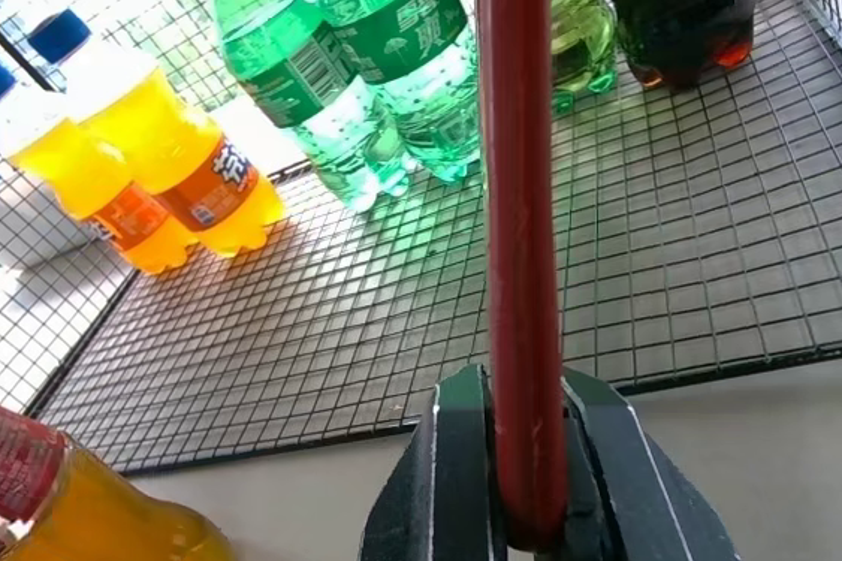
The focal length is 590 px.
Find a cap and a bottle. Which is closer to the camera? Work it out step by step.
Cap: pixel (62, 33), depth ≈ 32.2 cm
Bottle: pixel (178, 153), depth ≈ 35.7 cm
Depths: 32.2 < 35.7
Answer: cap
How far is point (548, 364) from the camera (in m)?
0.060
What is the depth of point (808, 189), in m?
0.205
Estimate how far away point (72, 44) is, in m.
0.324
